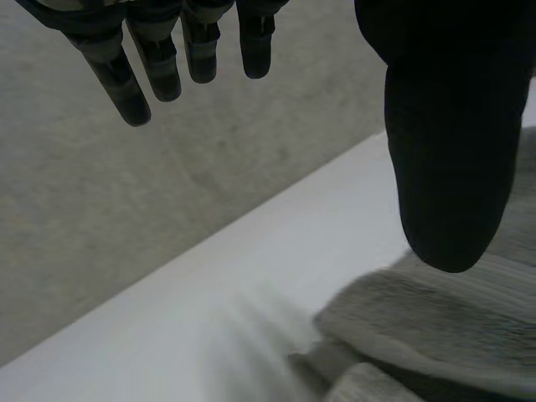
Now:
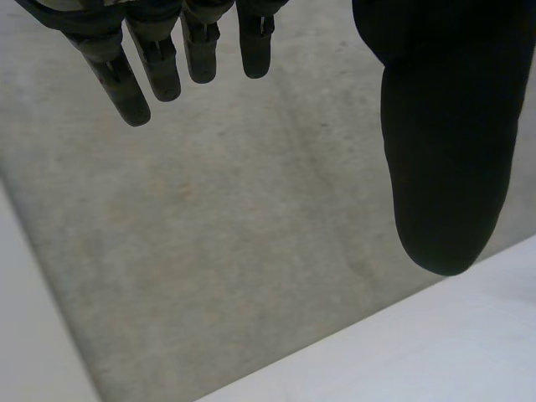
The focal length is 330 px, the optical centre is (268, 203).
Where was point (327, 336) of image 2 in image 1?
[174, 257]
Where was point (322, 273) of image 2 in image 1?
[161, 189]
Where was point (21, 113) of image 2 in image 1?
out of view
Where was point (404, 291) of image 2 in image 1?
[254, 201]
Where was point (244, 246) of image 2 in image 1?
[53, 164]
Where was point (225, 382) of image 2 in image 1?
[54, 329]
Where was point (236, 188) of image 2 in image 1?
[30, 90]
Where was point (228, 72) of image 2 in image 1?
out of view
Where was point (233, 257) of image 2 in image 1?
[40, 179]
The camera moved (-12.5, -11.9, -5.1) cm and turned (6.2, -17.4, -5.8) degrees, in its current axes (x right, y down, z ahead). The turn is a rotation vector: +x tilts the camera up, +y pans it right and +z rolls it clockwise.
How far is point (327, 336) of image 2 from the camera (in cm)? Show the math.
Match in image 1: (174, 257)
Lens distortion: small
Without the rotation = (174, 257) rotated by (-6.2, 17.4, 5.8) degrees = (269, 287)
Disparity in x = 269 - 327 = -58 px
Pixels from centre = 269 - 268 = 1 px
Depth = (focal length * move right - pixels from centre * move ahead) / disparity = (330 * (-12.5) - 1 * (-5.1)) / (-58) = (-4125 - (-5.1)) / (-58) = -4119.9 / (-58) = 71.0 cm
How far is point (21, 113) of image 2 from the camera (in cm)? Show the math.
Match in image 1: out of view, so can't triangulate
Estimated depth ≈ 63.8 cm
